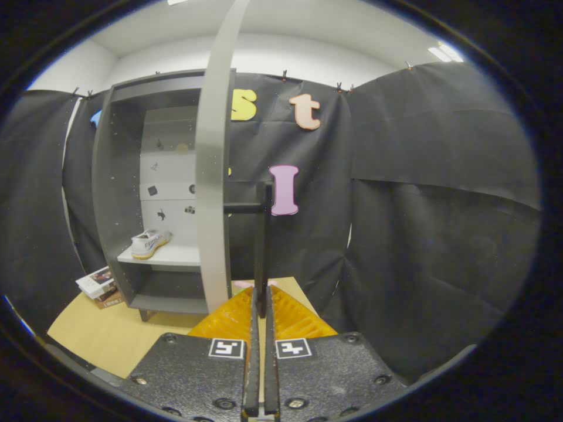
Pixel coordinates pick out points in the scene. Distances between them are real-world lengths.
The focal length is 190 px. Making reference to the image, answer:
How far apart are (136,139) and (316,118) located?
2.959 feet

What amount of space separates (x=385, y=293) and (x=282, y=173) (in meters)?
0.894

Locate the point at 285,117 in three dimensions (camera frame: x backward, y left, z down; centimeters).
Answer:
(-91.4, -3.4, -57.1)

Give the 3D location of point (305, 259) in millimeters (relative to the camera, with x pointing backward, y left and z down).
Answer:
(-1093, -148, 328)

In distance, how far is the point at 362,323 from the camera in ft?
2.907

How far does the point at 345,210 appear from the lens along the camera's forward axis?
1.052m

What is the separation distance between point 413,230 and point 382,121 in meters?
0.615

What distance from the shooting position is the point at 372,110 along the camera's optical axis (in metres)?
0.818

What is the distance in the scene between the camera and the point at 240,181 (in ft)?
2.990

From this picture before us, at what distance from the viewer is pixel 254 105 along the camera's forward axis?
2.831 feet

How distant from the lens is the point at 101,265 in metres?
0.670

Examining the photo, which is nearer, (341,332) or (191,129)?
(191,129)

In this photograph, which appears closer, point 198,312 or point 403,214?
point 198,312

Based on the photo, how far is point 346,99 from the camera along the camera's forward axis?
96.6 cm

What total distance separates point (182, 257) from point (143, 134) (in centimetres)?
59.6

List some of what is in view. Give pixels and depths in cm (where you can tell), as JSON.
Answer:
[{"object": "shelf", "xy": [168, 255], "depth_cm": 49.6}, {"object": "shoe cabinet", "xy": [113, 193], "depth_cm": 42.1}, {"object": "open door", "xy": [212, 176]}]

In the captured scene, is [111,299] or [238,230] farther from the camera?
[238,230]

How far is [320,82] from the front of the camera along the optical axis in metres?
0.931
